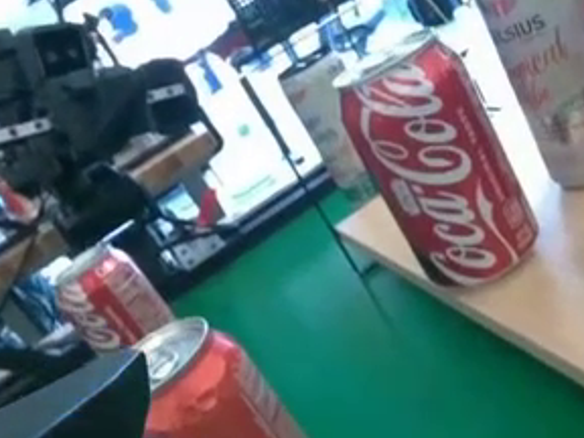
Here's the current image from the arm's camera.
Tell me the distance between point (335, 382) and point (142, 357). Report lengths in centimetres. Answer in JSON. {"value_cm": 32.6}
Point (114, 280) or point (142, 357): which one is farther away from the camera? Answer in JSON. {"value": "point (114, 280)"}
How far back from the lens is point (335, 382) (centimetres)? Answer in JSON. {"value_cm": 41.6}
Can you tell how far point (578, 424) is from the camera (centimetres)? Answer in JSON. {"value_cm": 28.3}
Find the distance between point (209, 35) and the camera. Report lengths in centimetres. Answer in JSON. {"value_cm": 329.7}
